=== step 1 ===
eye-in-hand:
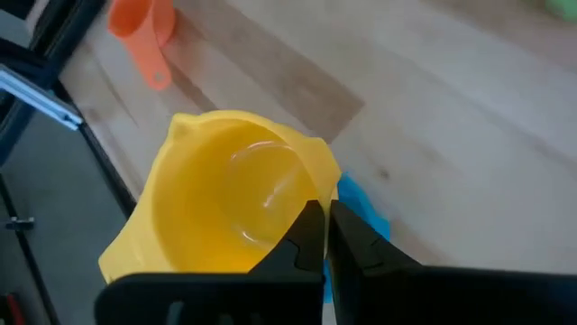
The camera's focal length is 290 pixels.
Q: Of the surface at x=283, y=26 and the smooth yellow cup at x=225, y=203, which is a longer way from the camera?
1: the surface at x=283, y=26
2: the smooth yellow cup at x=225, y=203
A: 1
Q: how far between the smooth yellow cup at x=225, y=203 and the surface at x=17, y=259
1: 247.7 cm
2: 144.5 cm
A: 1
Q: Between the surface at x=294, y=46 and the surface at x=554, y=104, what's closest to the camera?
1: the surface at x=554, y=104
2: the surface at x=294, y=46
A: 1
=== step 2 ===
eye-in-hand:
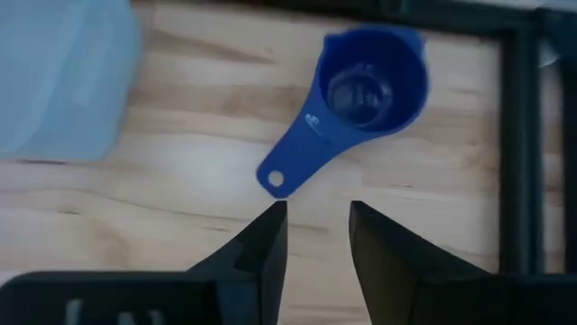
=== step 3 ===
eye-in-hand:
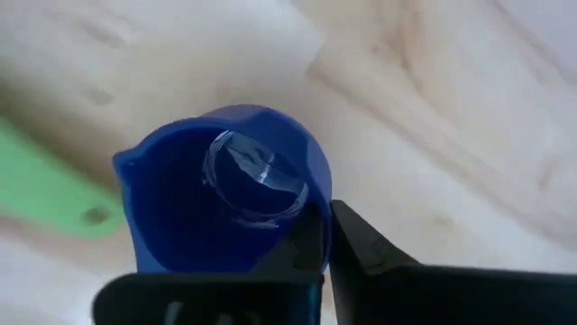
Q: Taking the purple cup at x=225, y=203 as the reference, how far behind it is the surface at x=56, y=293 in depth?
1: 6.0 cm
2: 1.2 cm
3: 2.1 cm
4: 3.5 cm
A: 4
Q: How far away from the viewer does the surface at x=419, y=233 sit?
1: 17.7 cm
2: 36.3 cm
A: 1
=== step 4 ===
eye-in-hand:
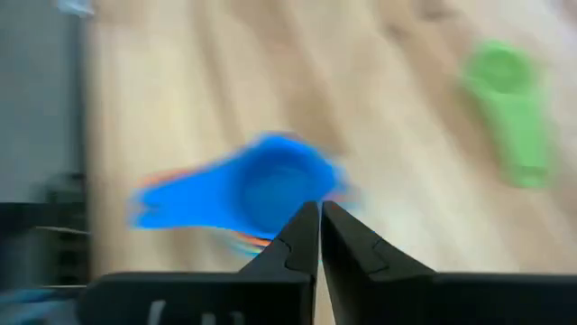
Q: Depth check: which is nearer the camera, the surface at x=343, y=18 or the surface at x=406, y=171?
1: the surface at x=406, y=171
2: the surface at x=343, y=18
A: 1
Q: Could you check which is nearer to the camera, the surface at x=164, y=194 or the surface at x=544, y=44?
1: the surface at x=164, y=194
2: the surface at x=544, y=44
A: 1
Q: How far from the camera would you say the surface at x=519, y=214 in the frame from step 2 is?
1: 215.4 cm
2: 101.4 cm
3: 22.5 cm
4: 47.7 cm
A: 3
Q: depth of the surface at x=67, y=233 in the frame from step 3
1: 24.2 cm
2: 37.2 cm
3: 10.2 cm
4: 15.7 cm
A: 4
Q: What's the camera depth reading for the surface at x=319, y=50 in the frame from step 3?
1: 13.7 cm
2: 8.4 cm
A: 1
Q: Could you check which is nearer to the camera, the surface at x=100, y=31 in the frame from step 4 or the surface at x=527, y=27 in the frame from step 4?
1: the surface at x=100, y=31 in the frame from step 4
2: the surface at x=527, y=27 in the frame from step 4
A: 2
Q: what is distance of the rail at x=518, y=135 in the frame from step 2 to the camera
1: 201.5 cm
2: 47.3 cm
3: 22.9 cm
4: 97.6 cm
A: 3
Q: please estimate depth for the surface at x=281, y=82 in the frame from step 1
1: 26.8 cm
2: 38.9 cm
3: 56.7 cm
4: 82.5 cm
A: 1
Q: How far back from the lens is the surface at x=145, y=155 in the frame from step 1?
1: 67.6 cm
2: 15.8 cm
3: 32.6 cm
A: 3
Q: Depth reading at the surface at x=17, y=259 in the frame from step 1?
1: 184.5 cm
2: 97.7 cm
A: 1
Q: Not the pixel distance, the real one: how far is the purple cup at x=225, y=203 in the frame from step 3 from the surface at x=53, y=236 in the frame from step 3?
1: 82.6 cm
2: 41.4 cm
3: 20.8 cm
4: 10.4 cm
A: 4
